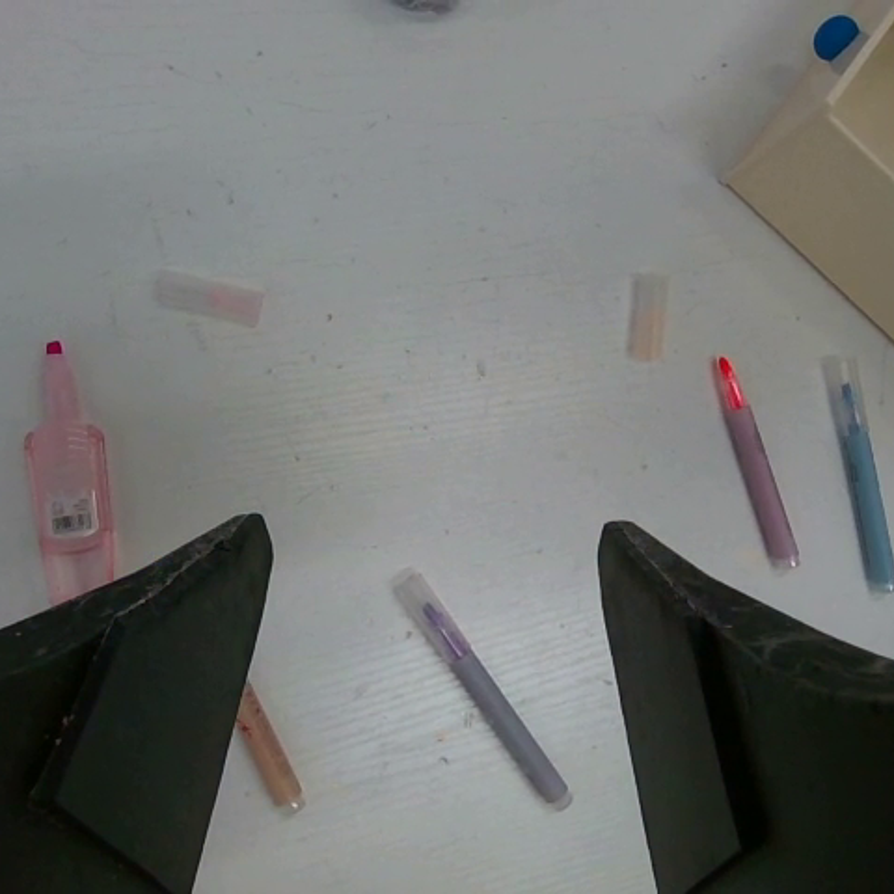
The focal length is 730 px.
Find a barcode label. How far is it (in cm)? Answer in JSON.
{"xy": [71, 513], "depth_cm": 26.9}
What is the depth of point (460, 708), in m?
0.311
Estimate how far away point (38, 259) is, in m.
0.284
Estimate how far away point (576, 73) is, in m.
0.349
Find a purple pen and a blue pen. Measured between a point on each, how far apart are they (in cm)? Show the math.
Purple pen: at (738, 414), depth: about 34.9 cm
Blue pen: at (840, 373), depth: about 37.1 cm
Gap in the image plane: about 6.5 cm
Depth gap = 37.1 - 34.9 = 2.2 cm
Straight-line distance = sqrt(gap in the image plane^2 + depth gap^2) = sqrt(6.5^2 + 2.2^2) = 6.9 cm
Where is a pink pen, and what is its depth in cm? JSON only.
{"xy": [64, 447], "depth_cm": 27.1}
